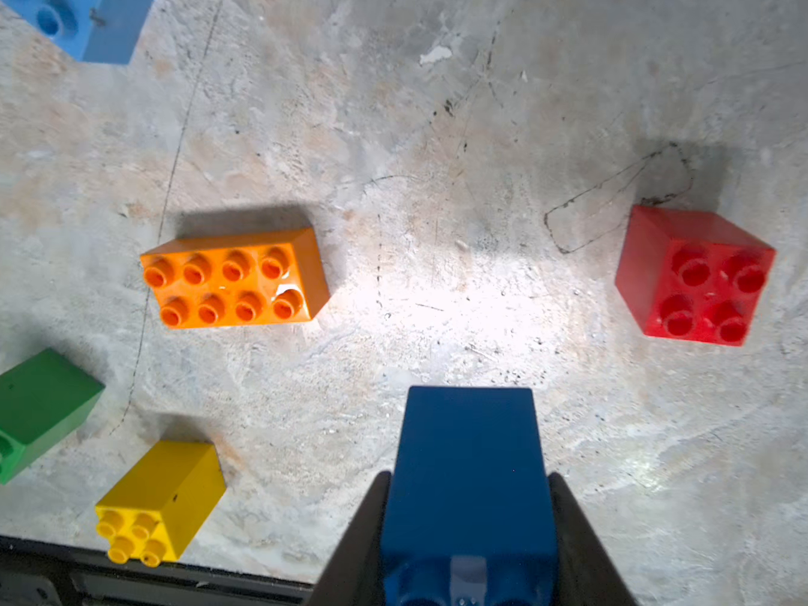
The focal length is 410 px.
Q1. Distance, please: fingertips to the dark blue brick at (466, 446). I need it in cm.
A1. Approximately 1.6 cm.

